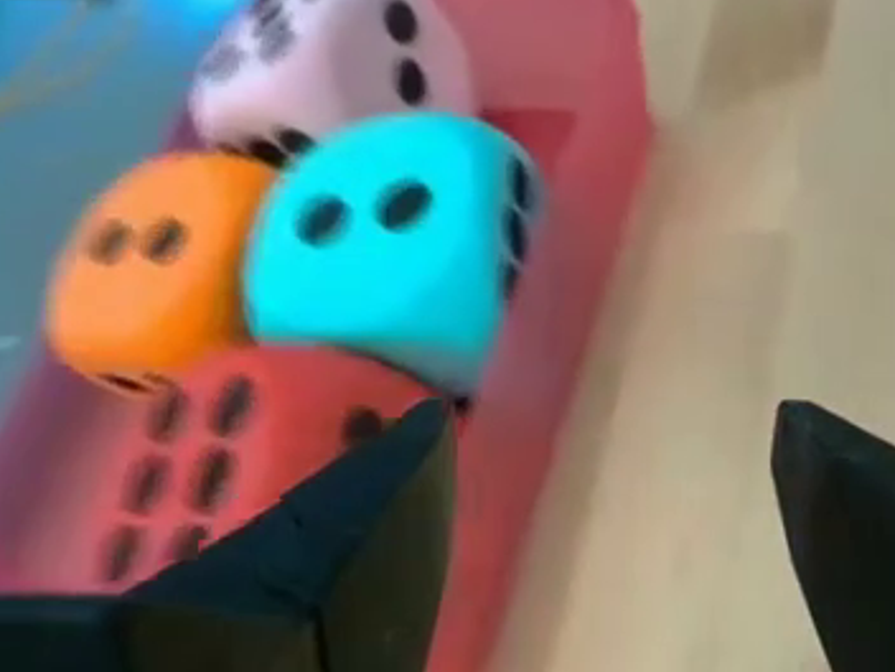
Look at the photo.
The pink tray located at (588, 31) — how far ahead of the fingertips along the approach axis?
a: 142 millimeters
b: 91 millimeters
c: 58 millimeters
d: 222 millimeters
-> d
Tell me whether the hand should shift up or down, as the wrist camera sees it, to point at the pink tray located at (588, 31).
a: up
b: down
-> a
